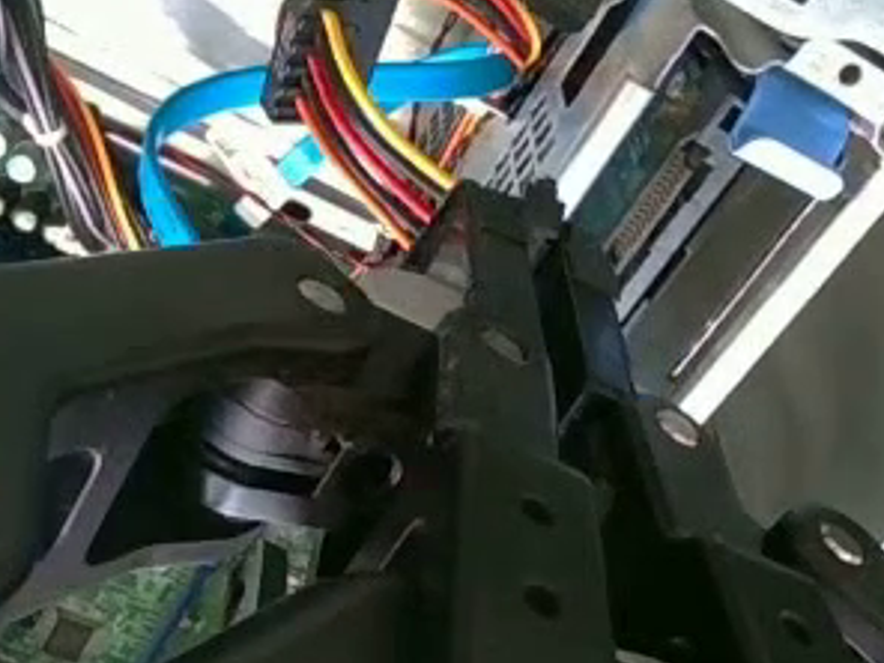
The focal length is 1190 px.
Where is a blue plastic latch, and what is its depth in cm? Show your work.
Position in the image: (792, 129)
Opposite edges: (748, 107), (841, 155)
Apparent size = sqrt((841 - 748)^2 + (155 - 107)^2) = 105 px
True size: about 1.5 cm
Depth = focal length * true size / apparent size = 1190 * 1.5 / 105 = 17.0 cm
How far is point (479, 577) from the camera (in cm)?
8.1
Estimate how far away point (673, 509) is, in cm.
11.4
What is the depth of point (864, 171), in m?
0.18
